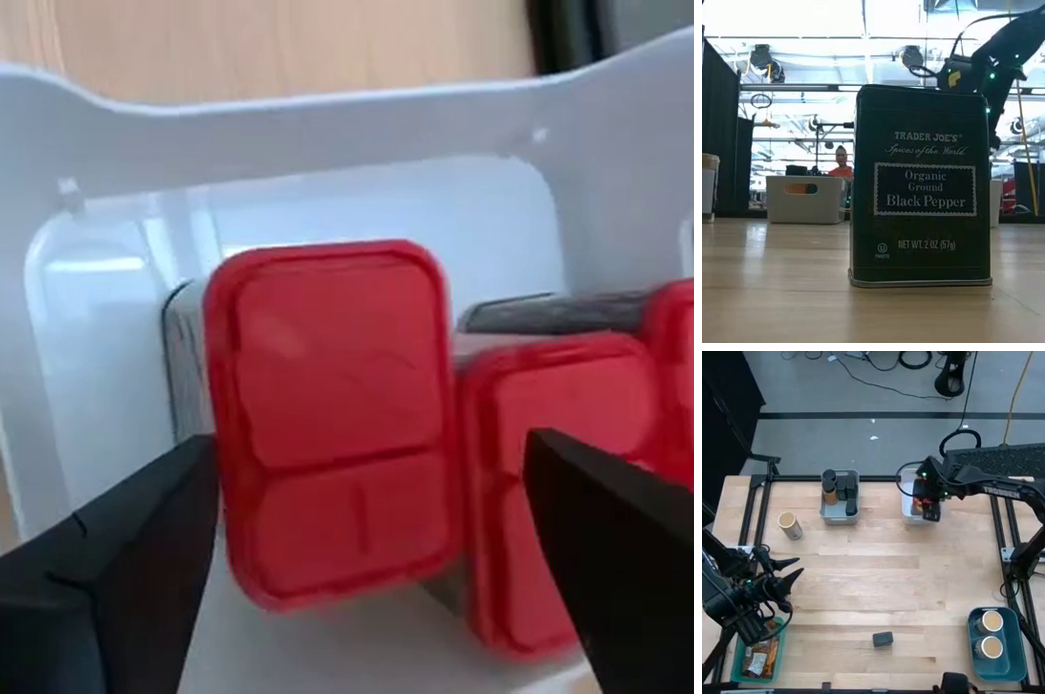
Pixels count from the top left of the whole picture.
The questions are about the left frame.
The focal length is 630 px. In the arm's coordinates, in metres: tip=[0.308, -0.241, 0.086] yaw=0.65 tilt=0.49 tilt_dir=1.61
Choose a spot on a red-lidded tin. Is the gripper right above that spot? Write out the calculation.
Red-lidded tin: pixel (332, 417)
Spot straight below the gripper: (365, 456)
Error right in the picture ≈ -0.007 m
Error up in the picture ≈ 0.006 m
Picture right, in the arm's axes = (cos(yaw), sin(yaw)) = (cos(0.65), sin(0.65)) = (0.796, 0.605)
Picture up, in the arm's axes = (-sin(yaw), cos(yaw)) = (-0.605, 0.796)
Move = error right × picture right + error up × picture up = -0.007 × (0.796, 0.605) + 0.006 × (-0.605, 0.796) = (-0.009, 0.001) m
Target = tip + move = (0.308, -0.241) + (-0.009, 0.001) = (0.299, -0.240) m
Length of the move = √((-0.009)² + 0.001²) = 0.009 m
Lined up (within 0.02 m)? 0.009 < 0.02, so yes
